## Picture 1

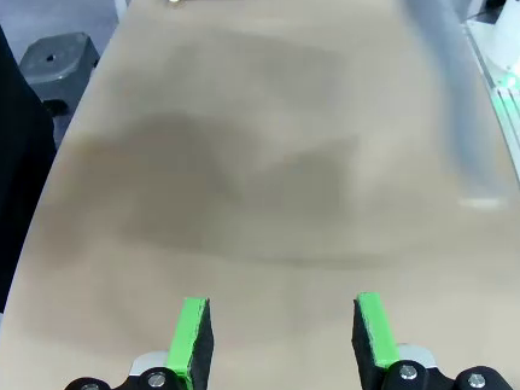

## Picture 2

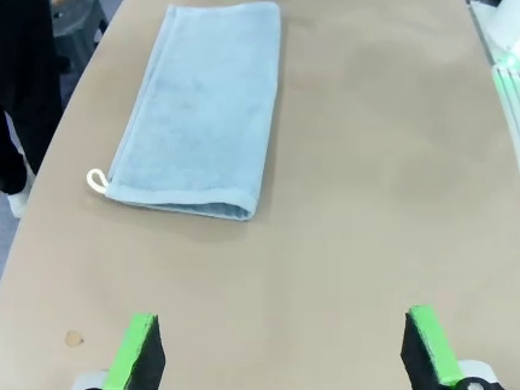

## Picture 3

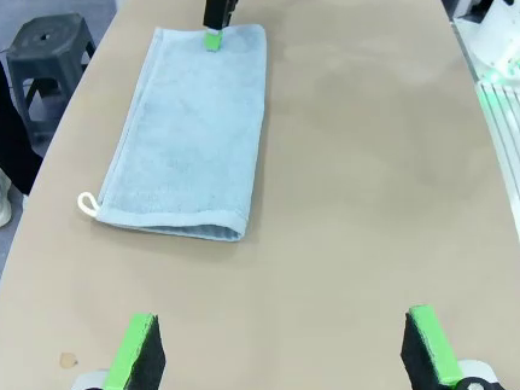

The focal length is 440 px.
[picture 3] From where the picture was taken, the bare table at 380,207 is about 19.3 inches away.
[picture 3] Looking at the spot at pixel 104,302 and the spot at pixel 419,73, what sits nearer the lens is the spot at pixel 104,302.
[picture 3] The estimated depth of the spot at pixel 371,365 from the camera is 15.3 inches.
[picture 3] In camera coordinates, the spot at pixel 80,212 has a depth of 18.3 inches.
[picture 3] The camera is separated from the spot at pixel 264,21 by 26.6 inches.
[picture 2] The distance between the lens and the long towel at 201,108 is 20.7 inches.
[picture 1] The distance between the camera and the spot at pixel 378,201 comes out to 19.1 inches.
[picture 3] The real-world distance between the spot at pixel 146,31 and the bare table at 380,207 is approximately 17.7 inches.
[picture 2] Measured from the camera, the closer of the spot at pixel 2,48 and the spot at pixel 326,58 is the spot at pixel 326,58.
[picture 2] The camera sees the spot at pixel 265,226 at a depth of 17.7 inches.
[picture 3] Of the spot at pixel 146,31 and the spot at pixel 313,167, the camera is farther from the spot at pixel 146,31.
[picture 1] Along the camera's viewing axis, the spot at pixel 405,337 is 15.6 inches out.
